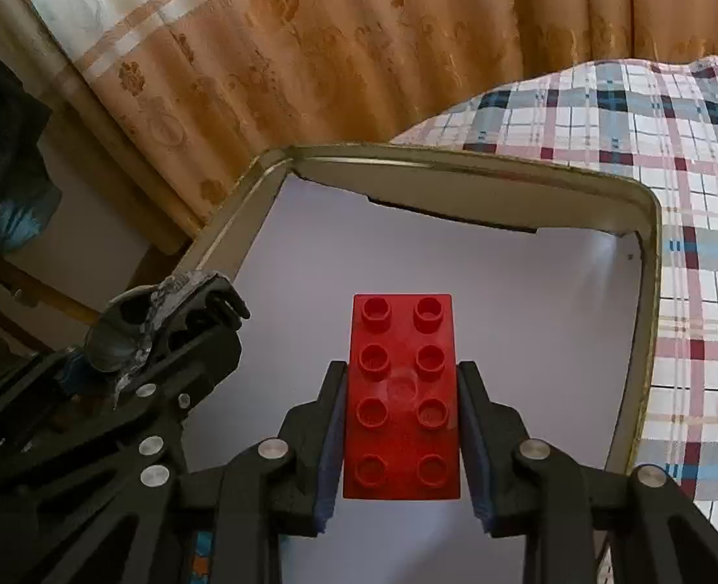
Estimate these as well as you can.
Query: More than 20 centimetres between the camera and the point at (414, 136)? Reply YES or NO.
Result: YES
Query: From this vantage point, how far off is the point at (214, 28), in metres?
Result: 0.499 metres.
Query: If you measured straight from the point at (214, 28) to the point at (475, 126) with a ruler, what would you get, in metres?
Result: Around 0.516 metres, point to point.
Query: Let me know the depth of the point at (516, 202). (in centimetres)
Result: Approximately 16.4 centimetres.
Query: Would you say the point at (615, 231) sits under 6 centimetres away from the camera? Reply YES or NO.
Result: NO
